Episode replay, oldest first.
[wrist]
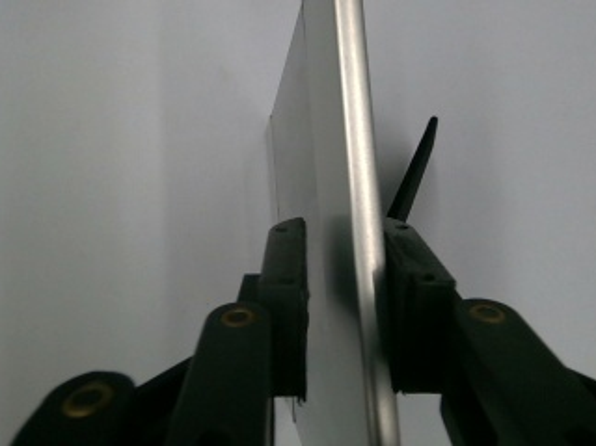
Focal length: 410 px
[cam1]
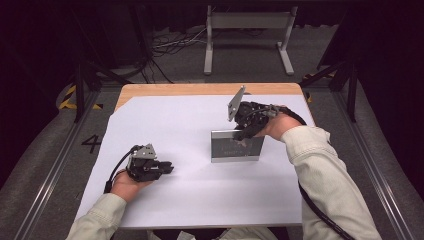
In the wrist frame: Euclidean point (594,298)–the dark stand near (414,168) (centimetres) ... 13.9
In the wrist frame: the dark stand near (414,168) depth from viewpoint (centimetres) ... 23.2
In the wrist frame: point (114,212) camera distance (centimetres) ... 22.8
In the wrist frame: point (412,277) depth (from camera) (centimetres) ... 7.2
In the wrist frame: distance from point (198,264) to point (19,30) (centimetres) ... 16.7
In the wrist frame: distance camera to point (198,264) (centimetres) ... 23.0
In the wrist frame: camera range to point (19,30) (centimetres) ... 22.8
